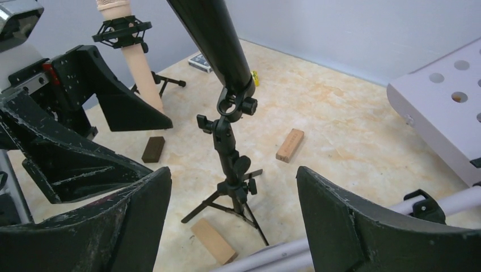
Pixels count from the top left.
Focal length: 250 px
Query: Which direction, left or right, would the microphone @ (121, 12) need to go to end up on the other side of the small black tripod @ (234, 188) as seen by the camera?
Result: right
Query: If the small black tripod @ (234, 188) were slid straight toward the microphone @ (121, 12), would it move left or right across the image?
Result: left
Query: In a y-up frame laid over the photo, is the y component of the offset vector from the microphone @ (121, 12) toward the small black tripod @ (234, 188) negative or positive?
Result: negative
